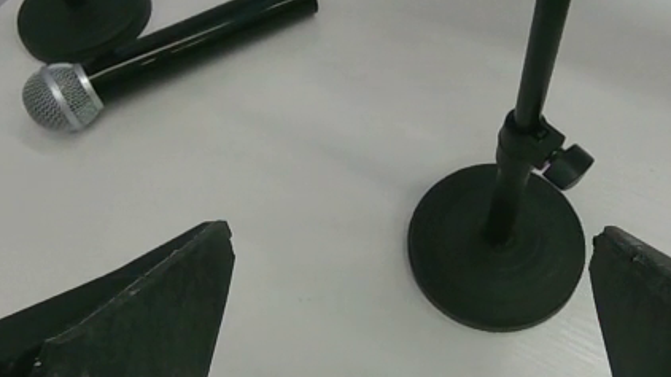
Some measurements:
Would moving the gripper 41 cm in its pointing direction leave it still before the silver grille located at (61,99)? Nope
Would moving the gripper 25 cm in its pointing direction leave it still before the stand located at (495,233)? Nope
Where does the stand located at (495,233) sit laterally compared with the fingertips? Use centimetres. 5.5 cm right to line up with the stand located at (495,233).
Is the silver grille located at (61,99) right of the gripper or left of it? The silver grille located at (61,99)? left.
